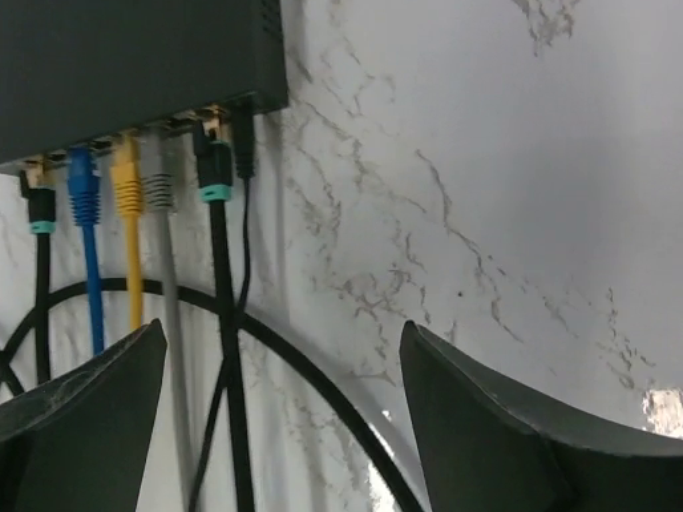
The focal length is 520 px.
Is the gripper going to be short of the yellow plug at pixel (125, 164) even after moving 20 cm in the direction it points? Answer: no
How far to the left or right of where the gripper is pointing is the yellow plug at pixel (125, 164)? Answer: left: 0.065 m
